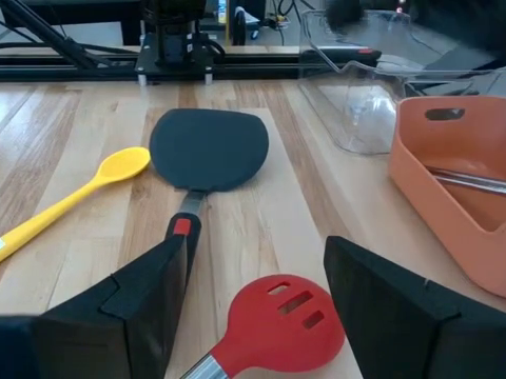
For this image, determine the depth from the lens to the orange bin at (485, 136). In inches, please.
14.7

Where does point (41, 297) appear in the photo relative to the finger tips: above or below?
below

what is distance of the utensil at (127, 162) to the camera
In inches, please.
14.4

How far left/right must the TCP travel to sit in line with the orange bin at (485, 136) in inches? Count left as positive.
-10.8

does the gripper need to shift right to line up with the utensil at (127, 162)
nope

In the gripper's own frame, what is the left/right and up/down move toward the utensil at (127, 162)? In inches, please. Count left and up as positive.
(4.5, -1.7)

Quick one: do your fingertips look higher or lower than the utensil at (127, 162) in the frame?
lower

